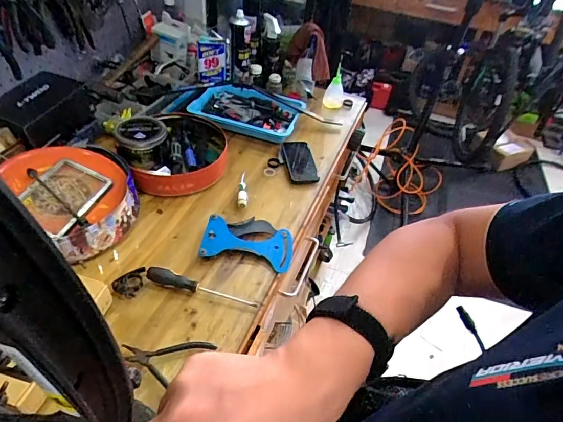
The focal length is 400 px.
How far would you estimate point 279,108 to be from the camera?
1.282 meters

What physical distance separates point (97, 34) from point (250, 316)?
921 millimetres

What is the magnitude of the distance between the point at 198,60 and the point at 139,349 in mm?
931

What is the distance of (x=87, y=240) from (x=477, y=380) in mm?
737

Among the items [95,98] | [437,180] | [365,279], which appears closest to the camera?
[365,279]

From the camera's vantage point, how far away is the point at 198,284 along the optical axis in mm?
785

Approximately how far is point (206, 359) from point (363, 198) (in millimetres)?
2105

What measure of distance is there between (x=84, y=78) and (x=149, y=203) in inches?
18.01

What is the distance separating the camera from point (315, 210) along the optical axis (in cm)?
107.0

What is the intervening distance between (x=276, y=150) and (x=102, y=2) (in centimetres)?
63.4

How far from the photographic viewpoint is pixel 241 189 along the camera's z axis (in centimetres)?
100.3

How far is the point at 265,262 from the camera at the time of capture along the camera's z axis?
33.94 inches

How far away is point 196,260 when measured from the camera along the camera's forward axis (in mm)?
849

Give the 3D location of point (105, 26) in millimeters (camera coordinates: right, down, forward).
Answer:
(-505, -531, 1150)

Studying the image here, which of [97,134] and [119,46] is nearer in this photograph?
[97,134]

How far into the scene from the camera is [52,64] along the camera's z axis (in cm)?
102.1

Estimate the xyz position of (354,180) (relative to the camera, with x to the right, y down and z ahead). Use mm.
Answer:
(385, -164, 2117)

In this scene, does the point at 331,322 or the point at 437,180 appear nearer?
the point at 331,322

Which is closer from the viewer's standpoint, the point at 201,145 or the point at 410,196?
the point at 201,145

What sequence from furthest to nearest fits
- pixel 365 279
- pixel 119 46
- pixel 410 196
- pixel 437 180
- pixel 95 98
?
pixel 437 180 > pixel 410 196 > pixel 119 46 > pixel 95 98 > pixel 365 279

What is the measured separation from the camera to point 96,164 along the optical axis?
0.918 m

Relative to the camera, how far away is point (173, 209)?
0.953 metres

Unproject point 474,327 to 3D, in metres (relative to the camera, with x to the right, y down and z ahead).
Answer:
(0.225, 0.136, 0.465)
